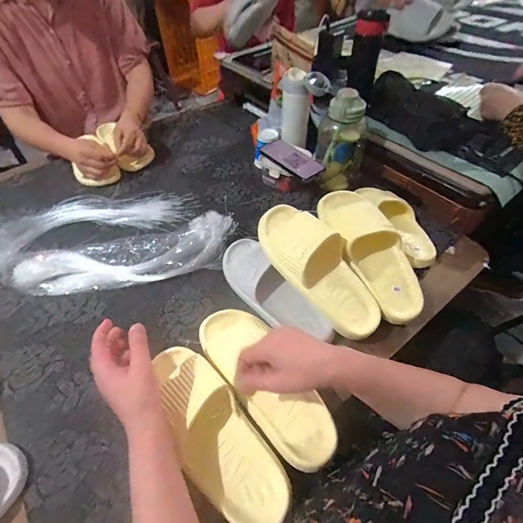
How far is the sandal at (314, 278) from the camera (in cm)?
51.2
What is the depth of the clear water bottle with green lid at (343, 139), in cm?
71.3
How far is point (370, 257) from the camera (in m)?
0.517
